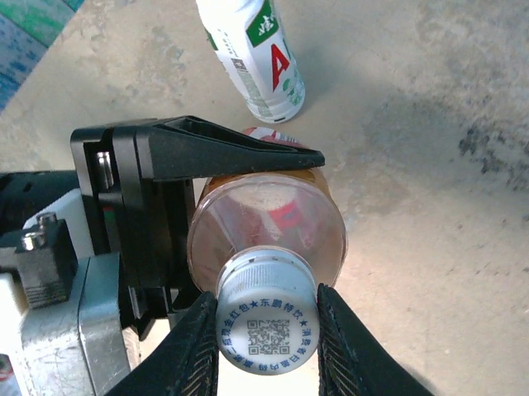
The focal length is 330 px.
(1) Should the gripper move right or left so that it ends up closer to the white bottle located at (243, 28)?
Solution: Left
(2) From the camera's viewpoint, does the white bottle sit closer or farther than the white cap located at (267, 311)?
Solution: Farther
